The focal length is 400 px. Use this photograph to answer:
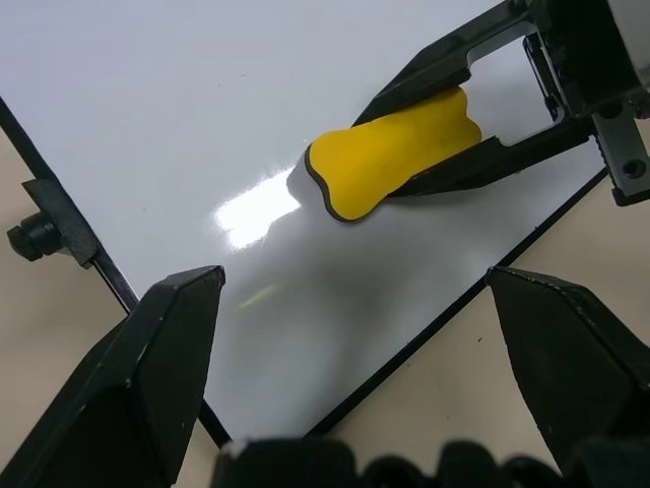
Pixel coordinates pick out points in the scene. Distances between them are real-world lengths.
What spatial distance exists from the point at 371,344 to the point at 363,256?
0.03 m

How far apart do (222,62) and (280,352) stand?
113 mm

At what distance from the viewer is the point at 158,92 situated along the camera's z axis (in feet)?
0.47

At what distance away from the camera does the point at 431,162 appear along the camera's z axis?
15.2cm

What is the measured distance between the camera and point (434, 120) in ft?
0.49

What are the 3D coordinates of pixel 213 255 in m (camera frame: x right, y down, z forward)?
(-0.038, 0.003, 0.137)

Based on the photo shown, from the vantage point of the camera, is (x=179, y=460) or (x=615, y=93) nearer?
(x=179, y=460)

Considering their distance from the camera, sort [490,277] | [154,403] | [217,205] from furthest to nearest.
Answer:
1. [217,205]
2. [490,277]
3. [154,403]

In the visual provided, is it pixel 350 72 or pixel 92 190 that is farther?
pixel 350 72

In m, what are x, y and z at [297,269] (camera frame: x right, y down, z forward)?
(-0.010, 0.009, 0.148)

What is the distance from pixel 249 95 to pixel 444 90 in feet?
0.24

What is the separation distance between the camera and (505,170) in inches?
5.46

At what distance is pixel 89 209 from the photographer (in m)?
0.12

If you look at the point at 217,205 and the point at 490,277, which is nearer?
the point at 490,277

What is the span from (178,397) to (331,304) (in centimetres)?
8.3

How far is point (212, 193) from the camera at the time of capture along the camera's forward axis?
0.14 m

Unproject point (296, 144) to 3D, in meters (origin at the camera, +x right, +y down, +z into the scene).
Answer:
(-0.011, -0.040, 0.160)

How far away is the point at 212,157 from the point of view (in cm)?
14.5

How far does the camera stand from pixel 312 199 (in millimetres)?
157

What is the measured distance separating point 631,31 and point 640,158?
38 millimetres

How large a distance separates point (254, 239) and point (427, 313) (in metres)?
0.07

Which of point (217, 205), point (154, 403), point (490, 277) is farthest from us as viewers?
point (217, 205)

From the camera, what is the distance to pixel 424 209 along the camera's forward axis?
6.74 inches
